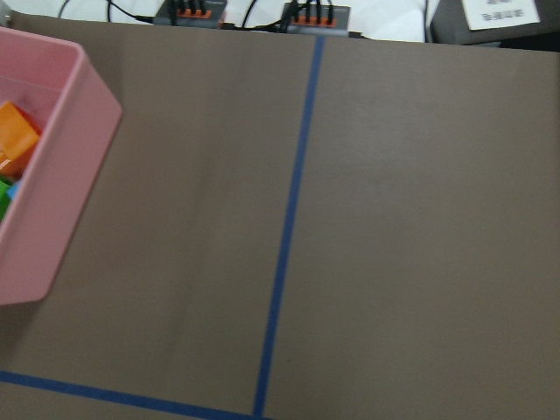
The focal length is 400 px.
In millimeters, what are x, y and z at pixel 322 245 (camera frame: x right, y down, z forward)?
(41, 36, 397)

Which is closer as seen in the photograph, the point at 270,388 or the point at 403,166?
the point at 270,388

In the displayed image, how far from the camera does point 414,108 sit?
42.2 cm

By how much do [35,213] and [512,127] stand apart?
45.7 cm

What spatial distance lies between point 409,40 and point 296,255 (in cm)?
35.9

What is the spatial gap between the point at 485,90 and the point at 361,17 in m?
0.232

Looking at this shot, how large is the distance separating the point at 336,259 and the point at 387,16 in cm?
37.7

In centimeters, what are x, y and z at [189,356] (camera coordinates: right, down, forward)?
(-8.7, 14.0, 38.3)

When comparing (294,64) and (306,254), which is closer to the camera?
(306,254)

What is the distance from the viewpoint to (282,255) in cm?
39.8

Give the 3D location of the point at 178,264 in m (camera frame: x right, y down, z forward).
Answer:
(-0.103, 0.056, 0.404)

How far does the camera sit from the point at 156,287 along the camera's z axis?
40.1cm

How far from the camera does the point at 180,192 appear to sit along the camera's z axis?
16.57 inches

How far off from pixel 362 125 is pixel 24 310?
392mm

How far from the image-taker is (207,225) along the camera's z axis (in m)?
0.411

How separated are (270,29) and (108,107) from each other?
250mm

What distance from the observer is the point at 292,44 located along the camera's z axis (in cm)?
45.1

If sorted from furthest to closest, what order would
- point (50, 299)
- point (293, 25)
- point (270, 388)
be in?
point (293, 25)
point (50, 299)
point (270, 388)

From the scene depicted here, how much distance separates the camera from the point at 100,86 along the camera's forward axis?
1.278ft

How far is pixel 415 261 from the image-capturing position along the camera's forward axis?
1.268 ft

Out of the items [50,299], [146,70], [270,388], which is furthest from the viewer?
[146,70]

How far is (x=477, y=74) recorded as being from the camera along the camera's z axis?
424 mm

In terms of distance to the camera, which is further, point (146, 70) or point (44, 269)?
point (146, 70)
